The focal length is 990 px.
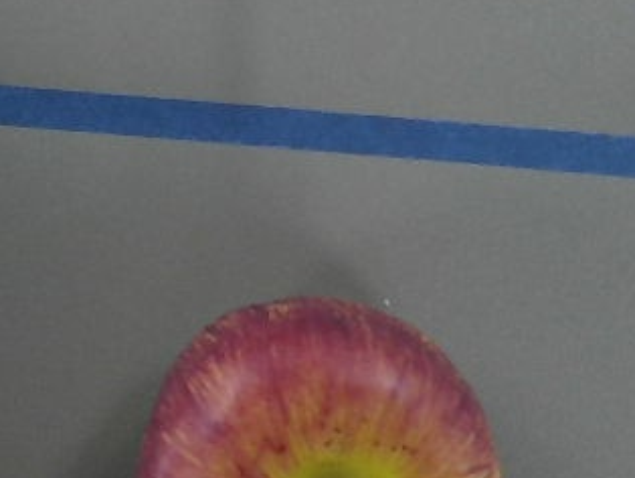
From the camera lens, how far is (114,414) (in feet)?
0.771

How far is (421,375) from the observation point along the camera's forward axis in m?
0.181

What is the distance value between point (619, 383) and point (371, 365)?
8.5 centimetres

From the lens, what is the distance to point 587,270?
23.6cm

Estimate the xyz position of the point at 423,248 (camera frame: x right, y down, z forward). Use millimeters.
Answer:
(25, 2, 236)

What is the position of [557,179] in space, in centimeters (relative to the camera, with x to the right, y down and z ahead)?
(5.8, -1.4, 23.6)

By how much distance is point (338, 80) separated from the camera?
9.31 inches

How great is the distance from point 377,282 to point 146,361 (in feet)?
0.187

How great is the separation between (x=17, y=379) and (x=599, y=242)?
141mm

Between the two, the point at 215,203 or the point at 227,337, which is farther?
the point at 215,203

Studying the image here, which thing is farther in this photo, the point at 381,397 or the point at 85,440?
the point at 85,440

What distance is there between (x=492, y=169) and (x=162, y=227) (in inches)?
3.14

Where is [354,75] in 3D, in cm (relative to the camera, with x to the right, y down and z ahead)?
(0.9, -3.9, 23.6)

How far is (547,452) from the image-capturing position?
0.235m

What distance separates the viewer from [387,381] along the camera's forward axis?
0.178m

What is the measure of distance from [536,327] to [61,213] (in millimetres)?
116

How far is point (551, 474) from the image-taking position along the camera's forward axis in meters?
0.235

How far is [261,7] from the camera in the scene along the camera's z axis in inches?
9.32

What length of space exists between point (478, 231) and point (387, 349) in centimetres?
6.4

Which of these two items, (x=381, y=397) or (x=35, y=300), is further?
(x=35, y=300)

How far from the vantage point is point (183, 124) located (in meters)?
0.236
